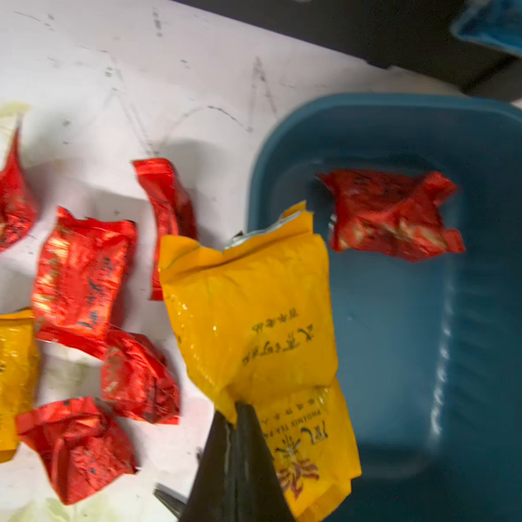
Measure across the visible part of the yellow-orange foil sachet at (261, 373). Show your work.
Physical size: about 4.5 cm
Edges: (199, 389), (336, 355)
Size in the image = sqrt((336 - 199)^2 + (389 - 355)^2) = 141 px
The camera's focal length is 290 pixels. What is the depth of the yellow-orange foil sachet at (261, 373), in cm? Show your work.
Depth = focal length * physical size / size in the image = 290 * 4.5 / 141 = 9.3 cm
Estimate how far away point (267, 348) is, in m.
0.086
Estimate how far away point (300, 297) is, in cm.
9.1
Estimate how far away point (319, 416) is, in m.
0.097
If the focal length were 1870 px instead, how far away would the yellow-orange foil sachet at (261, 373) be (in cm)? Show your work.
Depth = focal length * physical size / size in the image = 1870 * 4.5 / 141 = 59.7 cm
